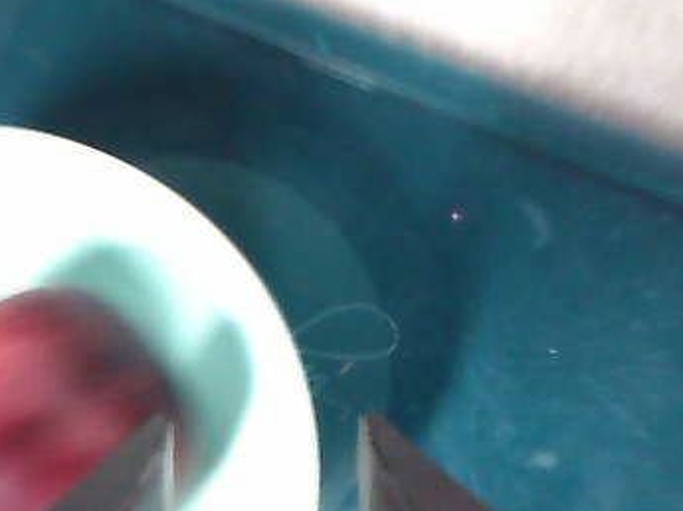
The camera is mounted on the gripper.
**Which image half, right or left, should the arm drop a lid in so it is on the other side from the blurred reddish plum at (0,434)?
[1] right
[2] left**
1

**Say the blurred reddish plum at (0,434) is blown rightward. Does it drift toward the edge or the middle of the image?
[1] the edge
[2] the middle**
2

